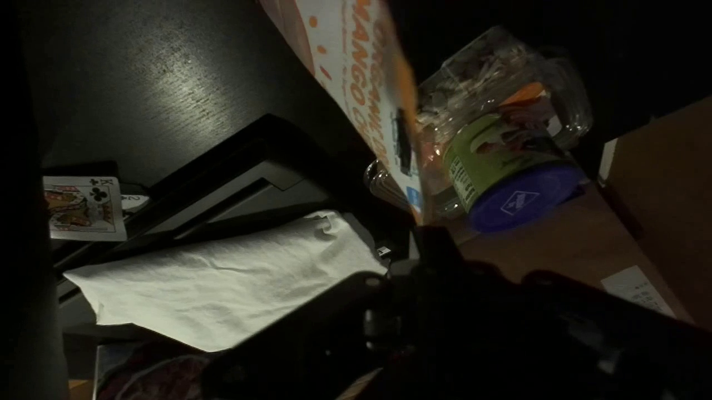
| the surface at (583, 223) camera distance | 48.4 cm |
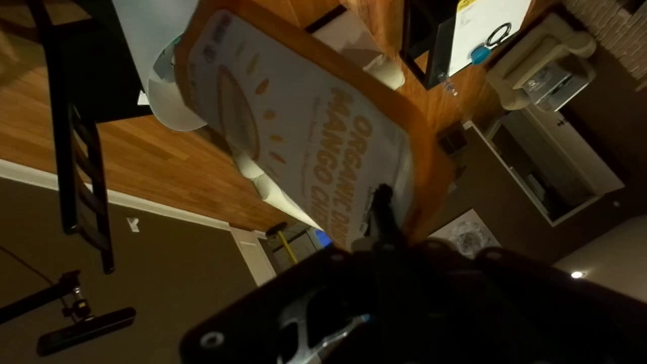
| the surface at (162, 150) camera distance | 248.0 cm |
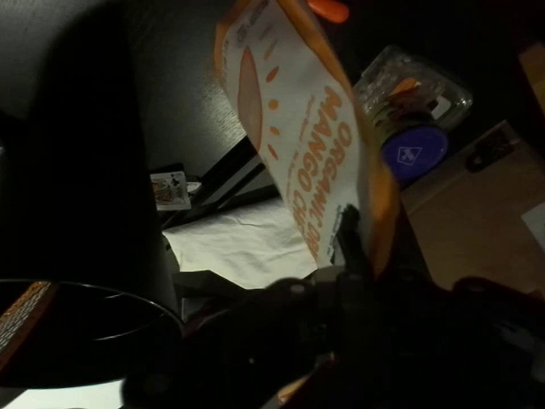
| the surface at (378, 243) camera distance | 14.9 cm |
